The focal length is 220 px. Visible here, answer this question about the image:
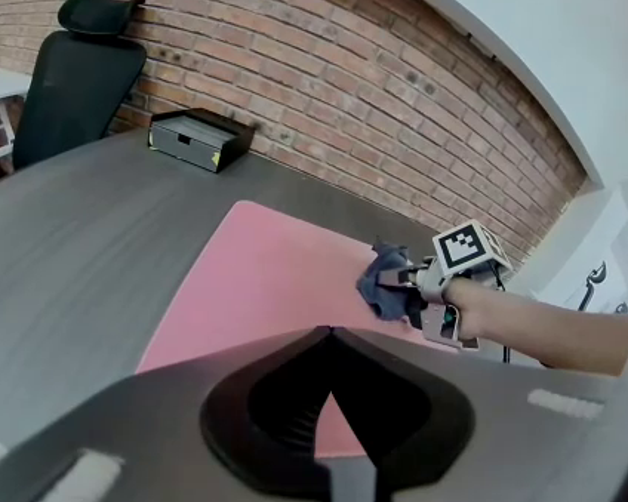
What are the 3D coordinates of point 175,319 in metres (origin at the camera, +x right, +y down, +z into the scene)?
(-0.150, 0.077, 0.222)

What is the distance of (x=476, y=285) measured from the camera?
0.238 meters

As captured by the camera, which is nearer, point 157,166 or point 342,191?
point 157,166

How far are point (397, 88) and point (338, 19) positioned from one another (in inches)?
11.07

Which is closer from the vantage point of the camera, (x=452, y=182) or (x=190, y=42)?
(x=190, y=42)

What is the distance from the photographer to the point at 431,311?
10.93 inches

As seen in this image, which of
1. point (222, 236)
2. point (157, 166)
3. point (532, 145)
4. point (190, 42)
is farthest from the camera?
point (532, 145)

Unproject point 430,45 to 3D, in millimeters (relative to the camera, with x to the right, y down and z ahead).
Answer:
(359, -635, 466)

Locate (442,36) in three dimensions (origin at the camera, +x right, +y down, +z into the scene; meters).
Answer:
(0.398, -0.666, 0.442)

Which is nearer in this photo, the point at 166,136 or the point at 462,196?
the point at 166,136

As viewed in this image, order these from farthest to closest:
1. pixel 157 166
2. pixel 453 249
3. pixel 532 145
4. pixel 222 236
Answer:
1. pixel 532 145
2. pixel 157 166
3. pixel 222 236
4. pixel 453 249

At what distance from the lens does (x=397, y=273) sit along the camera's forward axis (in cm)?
34.0

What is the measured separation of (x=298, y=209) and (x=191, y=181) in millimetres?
245

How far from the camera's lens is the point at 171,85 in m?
0.557

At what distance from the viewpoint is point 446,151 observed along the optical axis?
67.4 centimetres

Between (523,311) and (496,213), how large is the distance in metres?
0.904

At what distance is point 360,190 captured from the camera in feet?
2.538

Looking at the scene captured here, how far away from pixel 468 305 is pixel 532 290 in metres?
1.229

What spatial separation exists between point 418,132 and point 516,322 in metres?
0.676

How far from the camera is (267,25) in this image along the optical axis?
1.516ft

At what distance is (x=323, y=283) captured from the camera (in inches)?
14.32

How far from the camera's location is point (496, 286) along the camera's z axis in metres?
0.243

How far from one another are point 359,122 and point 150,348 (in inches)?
29.24
